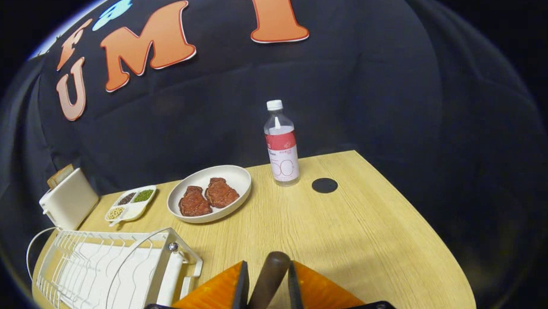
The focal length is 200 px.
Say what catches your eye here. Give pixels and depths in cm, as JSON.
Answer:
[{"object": "spoon", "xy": [267, 281], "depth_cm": 9.0}, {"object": "plate", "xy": [209, 193], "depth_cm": 38.9}, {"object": "basket", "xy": [136, 271], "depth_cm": 20.1}]

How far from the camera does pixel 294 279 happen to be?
0.319 ft

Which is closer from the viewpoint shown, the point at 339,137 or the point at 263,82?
the point at 263,82

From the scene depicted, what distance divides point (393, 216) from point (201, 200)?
368 millimetres

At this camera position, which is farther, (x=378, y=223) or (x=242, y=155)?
(x=242, y=155)

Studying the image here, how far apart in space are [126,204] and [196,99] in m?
0.381

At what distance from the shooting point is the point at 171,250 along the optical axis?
7.15 inches

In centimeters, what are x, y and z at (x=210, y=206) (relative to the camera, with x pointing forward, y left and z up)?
(36.4, 12.8, -11.6)

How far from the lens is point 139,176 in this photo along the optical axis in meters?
0.599

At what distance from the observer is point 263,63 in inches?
18.06

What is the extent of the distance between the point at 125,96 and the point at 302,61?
543mm

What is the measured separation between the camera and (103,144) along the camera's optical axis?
0.534 meters

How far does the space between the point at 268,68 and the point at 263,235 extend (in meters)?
0.444

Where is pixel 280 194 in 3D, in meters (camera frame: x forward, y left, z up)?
(0.378, -0.013, -0.089)

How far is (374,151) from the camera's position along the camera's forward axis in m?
0.566

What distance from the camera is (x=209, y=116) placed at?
1.705ft

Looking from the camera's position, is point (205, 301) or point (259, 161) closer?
point (205, 301)

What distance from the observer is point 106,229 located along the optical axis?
1.054 feet
